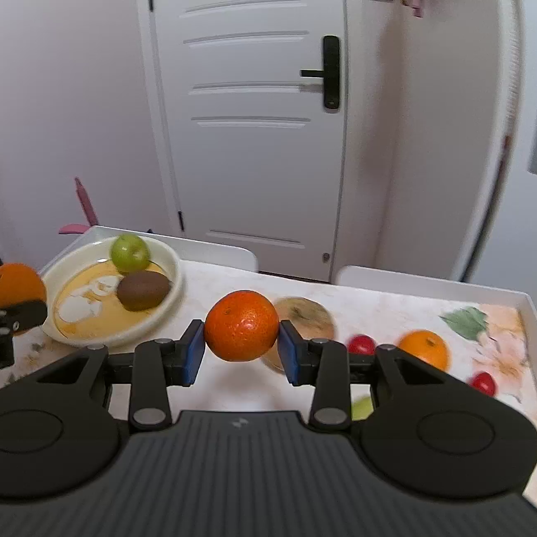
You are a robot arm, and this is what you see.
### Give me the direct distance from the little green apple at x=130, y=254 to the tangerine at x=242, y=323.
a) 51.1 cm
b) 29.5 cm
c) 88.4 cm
b

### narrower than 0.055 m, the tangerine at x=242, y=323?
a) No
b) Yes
b

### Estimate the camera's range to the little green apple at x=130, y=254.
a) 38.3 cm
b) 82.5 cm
a

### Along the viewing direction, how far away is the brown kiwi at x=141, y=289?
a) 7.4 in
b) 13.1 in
b

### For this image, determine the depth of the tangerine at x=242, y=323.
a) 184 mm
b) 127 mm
b

